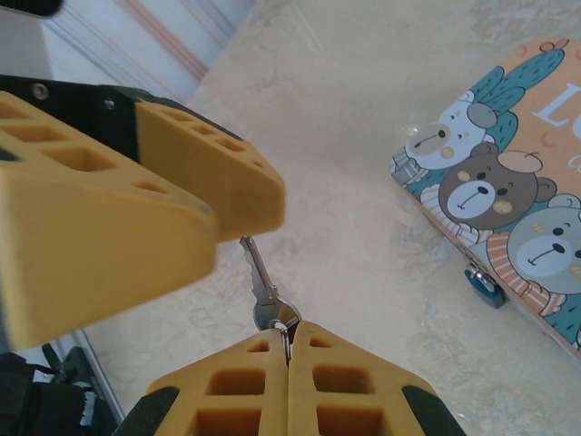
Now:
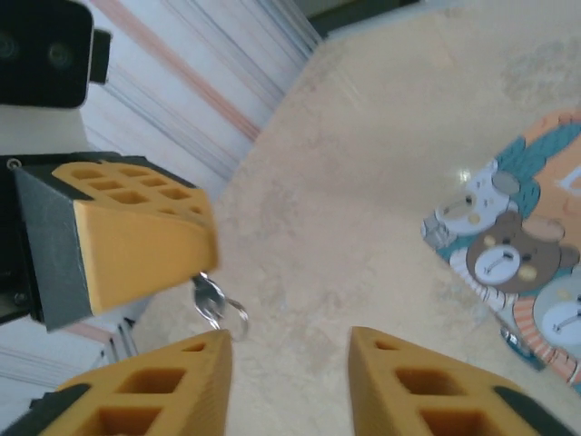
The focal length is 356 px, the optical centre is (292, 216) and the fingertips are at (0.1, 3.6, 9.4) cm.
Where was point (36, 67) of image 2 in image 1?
out of view
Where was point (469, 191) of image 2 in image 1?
[442, 124]
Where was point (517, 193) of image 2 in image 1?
[494, 125]
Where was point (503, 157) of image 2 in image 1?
[479, 89]
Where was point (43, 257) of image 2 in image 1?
out of view
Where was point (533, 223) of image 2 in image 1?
[509, 156]
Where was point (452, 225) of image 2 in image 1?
[424, 160]
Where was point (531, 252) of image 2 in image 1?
[507, 187]
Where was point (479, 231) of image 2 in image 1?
[453, 165]
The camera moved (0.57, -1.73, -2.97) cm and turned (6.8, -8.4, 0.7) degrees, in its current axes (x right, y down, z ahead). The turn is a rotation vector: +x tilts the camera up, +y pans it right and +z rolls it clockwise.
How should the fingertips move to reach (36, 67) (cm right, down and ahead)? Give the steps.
In image 1: out of view, so can't triangulate
Depth: about 12.0 cm
Right of the camera = (x - centre x) * depth / focal length = (36 - 292) * 12.0 / 356 = -8.6 cm
Down from the camera = (y - centre y) * depth / focal length = (67 - 216) * 12.0 / 356 = -5.0 cm
Offset = (right, down, depth) - fingertips = (-8.6, -5.0, 12.0) - (0.1, 3.6, 9.4) = (-8.7, -8.6, 2.6) cm
Would the fingertips close on that exact spot? no
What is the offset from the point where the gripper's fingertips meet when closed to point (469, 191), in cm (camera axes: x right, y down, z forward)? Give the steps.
In image 1: (442, 124)
Lens distortion: small
With the camera's turn undone = (442, 124) rotated by (-6.8, 8.4, -0.7) degrees = (502, 161)
Shift in x = 502 - 469 = 33 px
Pixels from centre = 502 - 292 = 210 px
Depth = (focal length * move right - pixels from centre * move ahead) / shift = (356 * 0.57 - 210 * (-2.97)) / 33 = (202.92 - (-623.7)) / 33 = 826.62 / 33 = 25.0 cm
Right of the camera = (x - centre x) * depth / focal length = (469 - 292) * 25.0 / 356 = 12.4 cm
Down from the camera = (y - centre y) * depth / focal length = (191 - 216) * 25.0 / 356 = -1.8 cm
Offset = (right, down, depth) - fingertips = (12.4, -1.8, 25.0) - (0.1, 3.6, 9.4) = (12.3, -5.4, 15.6) cm
Would the fingertips close on that exact spot? no
